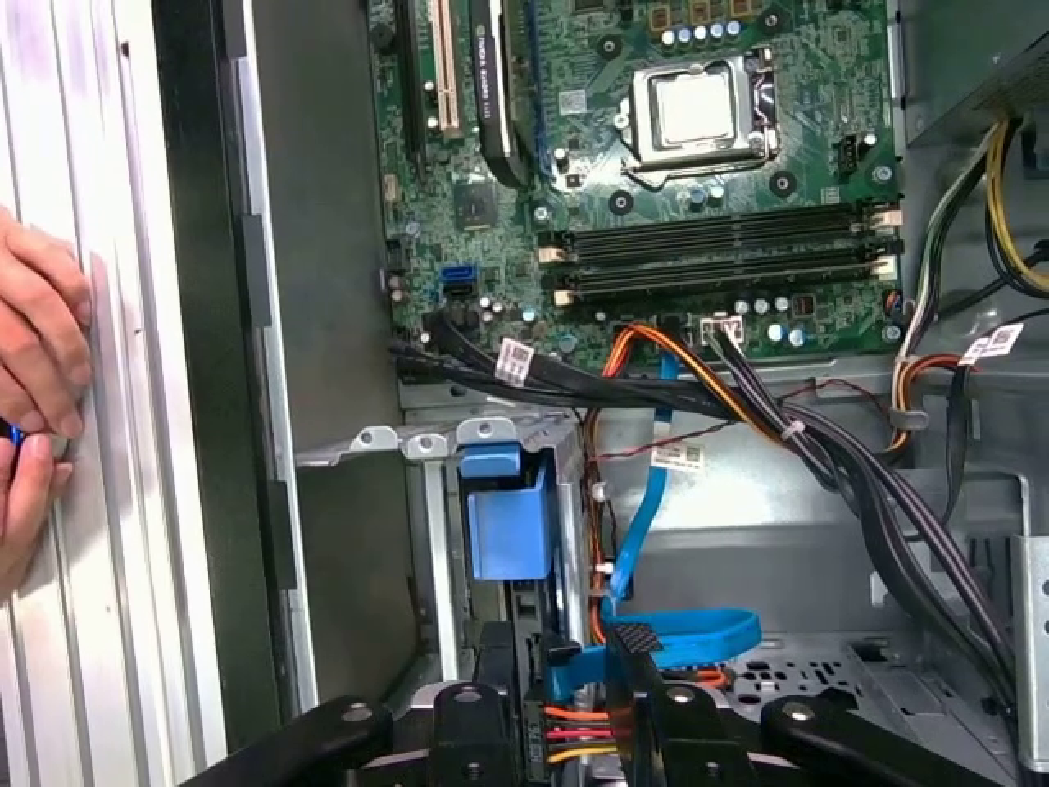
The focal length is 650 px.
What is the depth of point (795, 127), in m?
0.301
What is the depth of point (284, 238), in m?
0.200
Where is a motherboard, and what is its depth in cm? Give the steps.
Position in the image: (602, 164)
Edge pixels: (382, 184), (897, 184)
Size in pixels = 897 - 382 = 515 px
Actual size: about 24.6 cm
Distance = focal length * actual size / size in pixels = 650 * 24.6 / 515 = 31.0 cm
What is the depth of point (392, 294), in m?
0.328
